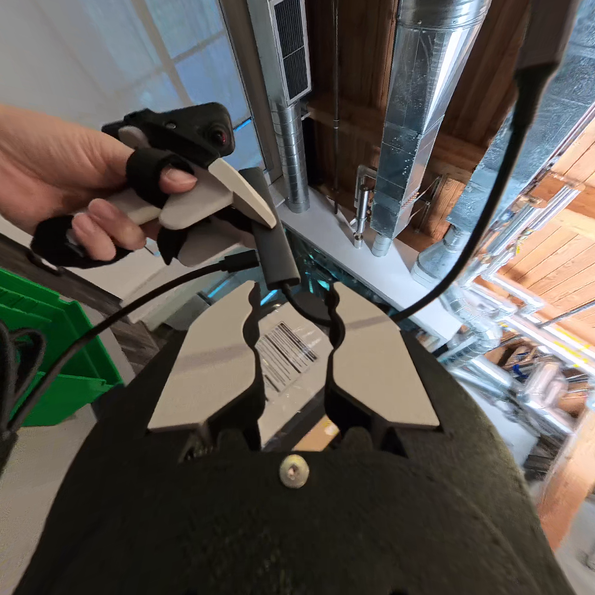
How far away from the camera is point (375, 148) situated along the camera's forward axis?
114.51 inches

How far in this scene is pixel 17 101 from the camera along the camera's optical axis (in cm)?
180.8

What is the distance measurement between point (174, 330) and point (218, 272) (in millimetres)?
1449

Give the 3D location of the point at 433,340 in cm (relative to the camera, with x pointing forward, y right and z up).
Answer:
(287.3, 156.4, -49.0)

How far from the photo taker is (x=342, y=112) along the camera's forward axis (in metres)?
2.630

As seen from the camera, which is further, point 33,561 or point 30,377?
point 30,377

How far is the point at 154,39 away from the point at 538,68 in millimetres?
3203

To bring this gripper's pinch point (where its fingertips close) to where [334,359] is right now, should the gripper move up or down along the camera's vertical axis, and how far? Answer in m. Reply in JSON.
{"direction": "down", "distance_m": 0.027}

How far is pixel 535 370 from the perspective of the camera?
2.631 meters

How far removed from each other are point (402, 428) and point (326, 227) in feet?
11.907

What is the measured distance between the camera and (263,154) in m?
3.466

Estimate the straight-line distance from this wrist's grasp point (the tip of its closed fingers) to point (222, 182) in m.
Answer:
0.083

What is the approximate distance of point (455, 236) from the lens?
221.6cm

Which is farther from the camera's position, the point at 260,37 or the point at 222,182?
the point at 260,37

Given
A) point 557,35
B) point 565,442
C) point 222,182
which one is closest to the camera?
point 557,35

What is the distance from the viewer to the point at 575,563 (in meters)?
3.149

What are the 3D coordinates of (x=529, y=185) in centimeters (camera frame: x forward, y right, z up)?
(161.4, 149.8, 72.4)

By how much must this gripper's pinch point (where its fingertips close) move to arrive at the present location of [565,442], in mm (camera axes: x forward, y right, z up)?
(2083, 2395, -1303)

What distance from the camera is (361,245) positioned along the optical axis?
3230mm

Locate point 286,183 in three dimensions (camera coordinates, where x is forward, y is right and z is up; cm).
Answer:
(334.5, -15.2, 152.6)

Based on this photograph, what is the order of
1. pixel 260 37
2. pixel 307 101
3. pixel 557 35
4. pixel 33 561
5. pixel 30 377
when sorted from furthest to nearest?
pixel 307 101
pixel 260 37
pixel 30 377
pixel 557 35
pixel 33 561

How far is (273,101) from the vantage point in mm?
2445

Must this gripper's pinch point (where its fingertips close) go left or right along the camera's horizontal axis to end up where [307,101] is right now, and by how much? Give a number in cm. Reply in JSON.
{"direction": "right", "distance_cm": 11.9}

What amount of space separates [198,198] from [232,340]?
11.5cm

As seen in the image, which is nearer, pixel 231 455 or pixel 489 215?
pixel 231 455

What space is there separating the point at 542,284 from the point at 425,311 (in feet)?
3.768

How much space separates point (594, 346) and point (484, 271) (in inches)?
52.13
